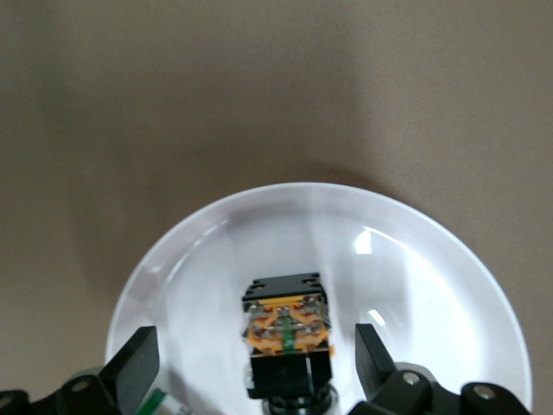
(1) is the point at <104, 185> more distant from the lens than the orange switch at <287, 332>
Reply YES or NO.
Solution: YES.
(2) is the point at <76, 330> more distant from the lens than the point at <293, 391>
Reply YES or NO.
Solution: YES.
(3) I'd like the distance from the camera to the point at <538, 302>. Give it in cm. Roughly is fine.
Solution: 15 centimeters.
